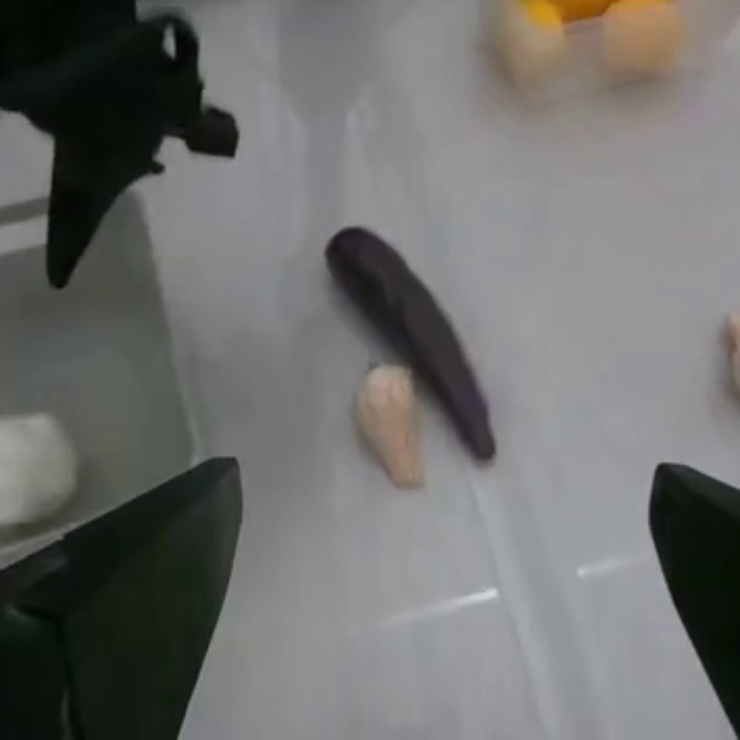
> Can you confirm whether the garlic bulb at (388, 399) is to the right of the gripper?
no
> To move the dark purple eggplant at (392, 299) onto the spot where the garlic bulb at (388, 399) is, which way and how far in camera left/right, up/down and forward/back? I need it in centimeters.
left by 0.2 centimetres, down by 5.6 centimetres, back by 3.3 centimetres
